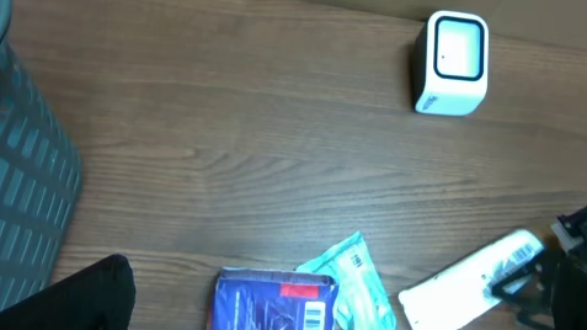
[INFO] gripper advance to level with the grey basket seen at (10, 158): 17.7 centimeters
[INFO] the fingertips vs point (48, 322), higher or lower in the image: higher
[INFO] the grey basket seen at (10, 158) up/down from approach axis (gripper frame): 6.7 centimeters down
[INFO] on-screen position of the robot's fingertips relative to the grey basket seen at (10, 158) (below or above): below
